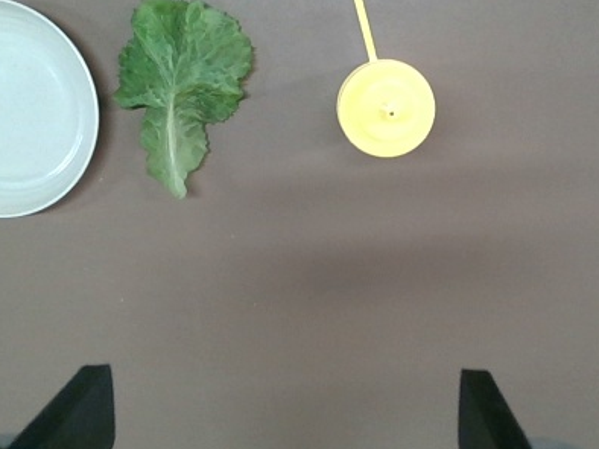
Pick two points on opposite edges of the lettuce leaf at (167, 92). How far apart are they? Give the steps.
Actual size ≈ 13.4 cm
Opposite edges: (141, 139), (214, 8)
Apparent size = √((214 - 141)² + (139 - 8)²) = 150 px
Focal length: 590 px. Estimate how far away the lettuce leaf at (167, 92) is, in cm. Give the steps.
Distance from the camera = focal length · actual size / apparent size = 590 · 13.4 / 150 = 52.7 cm
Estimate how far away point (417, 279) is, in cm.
56.1
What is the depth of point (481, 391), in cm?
13.4
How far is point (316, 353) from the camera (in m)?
0.58
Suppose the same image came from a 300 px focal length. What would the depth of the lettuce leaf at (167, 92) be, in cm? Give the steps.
Distance from the camera = focal length · actual size / apparent size = 300 · 13.4 / 150 = 26.8 cm
